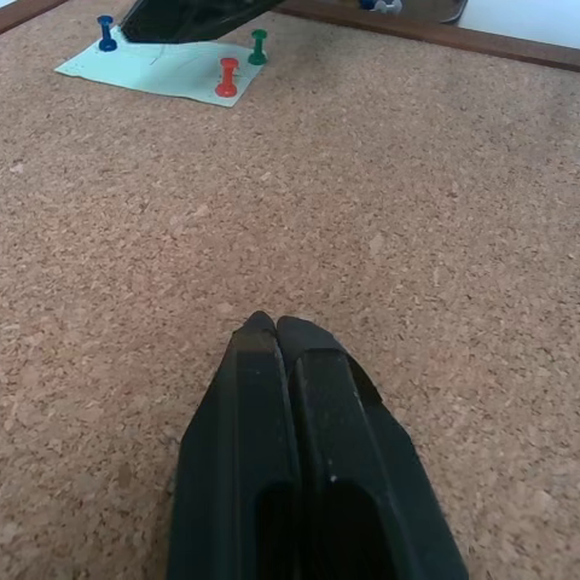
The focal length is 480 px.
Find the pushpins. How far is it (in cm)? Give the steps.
Pixel: (227, 75)
Edge pixels: (225, 97), (228, 58)
Size in the image = sqrt((228 - 225)^2 + (97 - 58)^2) = 39 px
Actual size ≈ 1.4 cm
Depth = focal length * actual size / size in the image = 480 * 1.4 / 39 = 17.2 cm
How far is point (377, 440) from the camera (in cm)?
6.4
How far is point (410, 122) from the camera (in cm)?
17.0
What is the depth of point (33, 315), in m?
0.111
